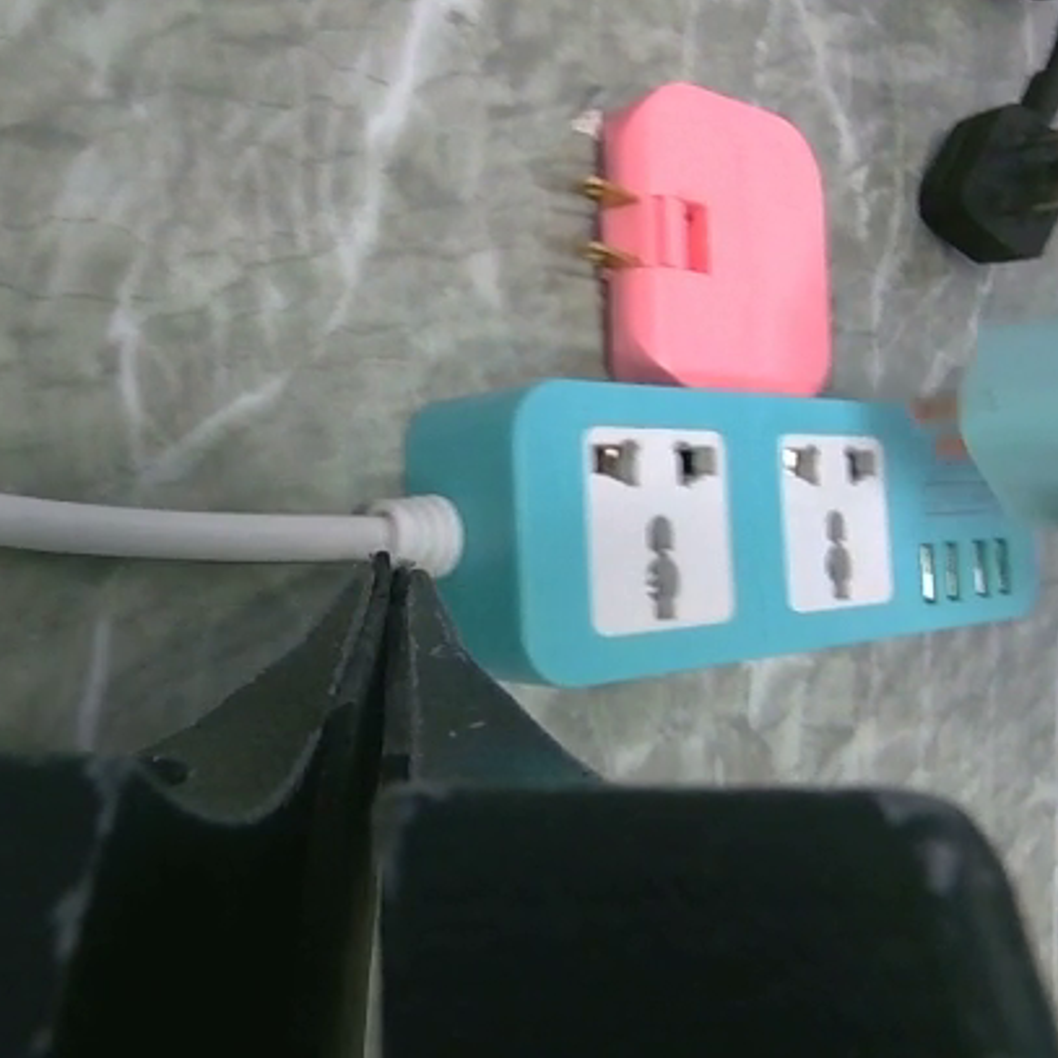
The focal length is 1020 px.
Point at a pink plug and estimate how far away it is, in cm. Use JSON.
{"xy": [716, 245], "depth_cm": 20.6}
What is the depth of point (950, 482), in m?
0.222
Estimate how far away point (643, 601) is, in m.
0.167
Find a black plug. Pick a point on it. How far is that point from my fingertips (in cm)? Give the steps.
Where the fingertips would meet: pixel (392, 588), depth ~ 14.9 cm
Black plug: pixel (1004, 172), depth ~ 26.9 cm
Forward = object depth - fingertip depth = 26.9 - 14.9 = 12.0 cm
Right of the fingertips ~ 15.8 cm
Down from the fingertips ~ -9.6 cm
Total distance = sqrt(forward**2 + right**2 + down**2) = sqrt(12.0**2 + 15.8**2 + (-9.6)**2) = 22.0 cm
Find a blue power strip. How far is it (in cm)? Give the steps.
Location: (658, 531)
Edge pixels: (701, 392), (744, 659)
Size in the image = sqrt((744 - 701)**2 + (659 - 392)**2) = 270 px
Physical size ~ 4.8 cm
Distance from the camera = focal length * physical size / size in the image = 1020 * 4.8 / 270 = 18.1 cm
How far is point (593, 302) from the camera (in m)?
0.209
